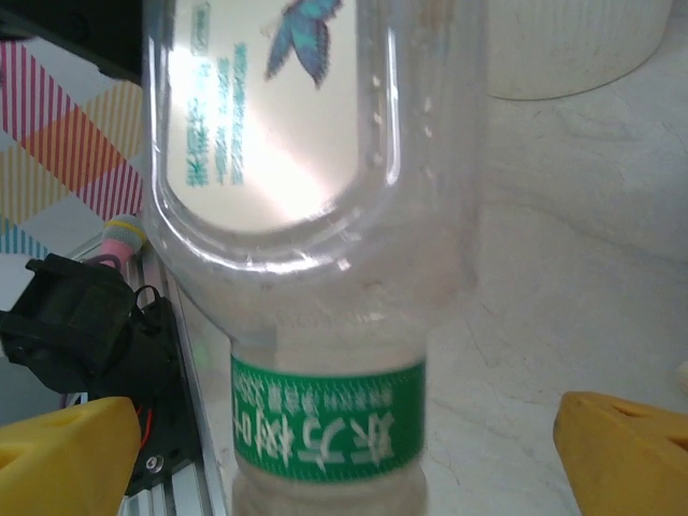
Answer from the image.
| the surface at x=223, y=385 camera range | 38.1 cm |
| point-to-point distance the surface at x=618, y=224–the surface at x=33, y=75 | 62.4 cm |
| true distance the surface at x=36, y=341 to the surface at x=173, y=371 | 13.3 cm |
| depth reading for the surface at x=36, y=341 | 28.2 cm |
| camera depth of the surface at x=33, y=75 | 48.2 cm |
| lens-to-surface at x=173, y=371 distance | 39.5 cm |
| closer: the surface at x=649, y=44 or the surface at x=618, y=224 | the surface at x=618, y=224 |
